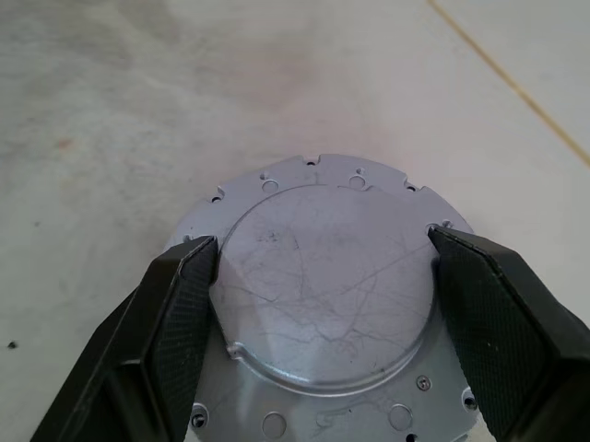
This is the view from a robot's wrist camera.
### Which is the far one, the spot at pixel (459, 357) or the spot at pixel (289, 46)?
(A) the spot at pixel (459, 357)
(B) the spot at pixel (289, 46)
B

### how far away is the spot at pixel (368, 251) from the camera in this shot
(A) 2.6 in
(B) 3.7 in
B

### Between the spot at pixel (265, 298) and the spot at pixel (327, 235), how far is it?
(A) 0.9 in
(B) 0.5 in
A

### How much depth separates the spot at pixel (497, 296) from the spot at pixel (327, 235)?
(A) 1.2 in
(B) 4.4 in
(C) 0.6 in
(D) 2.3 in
A

